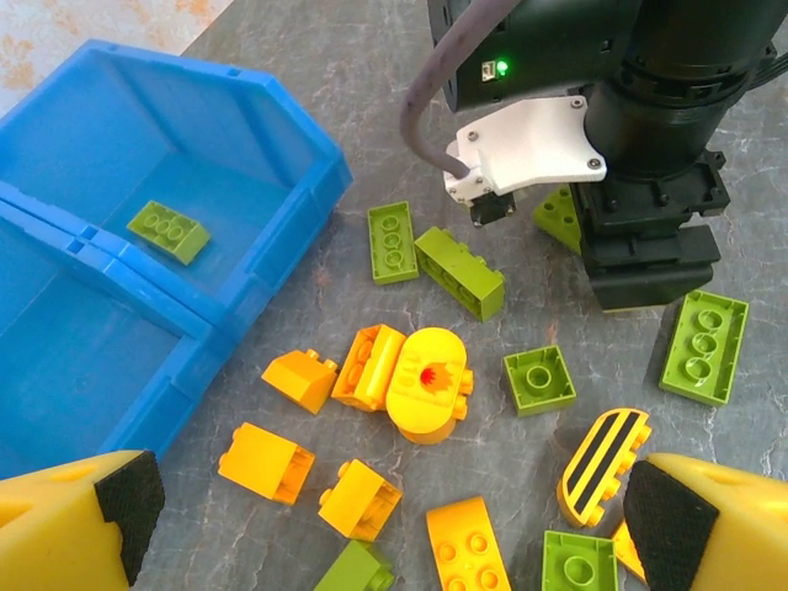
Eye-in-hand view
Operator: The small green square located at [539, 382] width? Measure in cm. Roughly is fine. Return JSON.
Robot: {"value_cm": 3}
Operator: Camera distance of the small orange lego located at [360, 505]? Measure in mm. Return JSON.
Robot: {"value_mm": 235}
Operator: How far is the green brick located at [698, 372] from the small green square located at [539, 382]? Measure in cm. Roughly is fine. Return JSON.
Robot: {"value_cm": 9}
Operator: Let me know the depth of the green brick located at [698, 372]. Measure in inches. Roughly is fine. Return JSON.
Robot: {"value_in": 11}
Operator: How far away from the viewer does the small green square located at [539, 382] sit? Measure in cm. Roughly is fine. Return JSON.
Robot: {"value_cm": 28}
